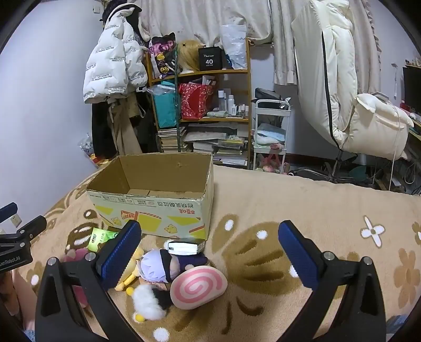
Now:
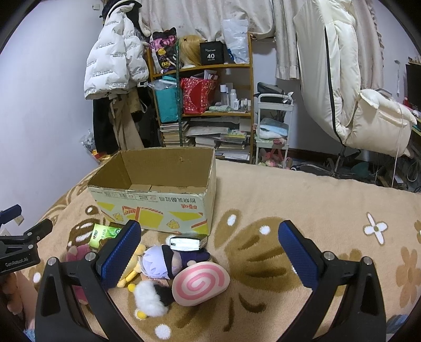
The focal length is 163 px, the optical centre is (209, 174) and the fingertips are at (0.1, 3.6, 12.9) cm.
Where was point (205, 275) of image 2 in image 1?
[203, 279]
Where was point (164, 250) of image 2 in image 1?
[162, 255]
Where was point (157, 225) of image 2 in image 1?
[155, 229]
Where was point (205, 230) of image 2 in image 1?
[203, 235]
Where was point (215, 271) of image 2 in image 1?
[213, 275]
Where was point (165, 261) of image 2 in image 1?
[163, 265]
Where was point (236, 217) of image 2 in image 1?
[233, 222]
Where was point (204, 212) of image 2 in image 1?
[202, 217]
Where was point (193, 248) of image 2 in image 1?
[191, 252]
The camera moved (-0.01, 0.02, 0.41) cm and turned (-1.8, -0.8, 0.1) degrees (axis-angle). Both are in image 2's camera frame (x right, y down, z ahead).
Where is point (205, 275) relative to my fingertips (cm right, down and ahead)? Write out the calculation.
Match in image 1: (203, 279)
Lens distortion: too large to triangulate
Depth ≈ 18.7 cm
Right of the camera ≈ -0.6 cm
Down from the camera ≈ 13.4 cm
From the fingertips = (right, down, depth) − fingertips = (-0.6, 13.4, 18.7) − (0.1, 3.6, 12.9) = (-0.7, 9.8, 5.8) cm
Is that point where the fingertips would close? no
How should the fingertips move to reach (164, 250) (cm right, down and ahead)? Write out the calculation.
Match in image 1: (162, 255)
Lens distortion: too large to triangulate
Depth ≈ 22.7 cm
Right of the camera ≈ -7.1 cm
Down from the camera ≈ 11.9 cm
From the fingertips = (right, down, depth) − fingertips = (-7.1, 11.9, 22.7) − (0.1, 3.6, 12.9) = (-7.2, 8.3, 9.8) cm
Is that point where the fingertips would close? no
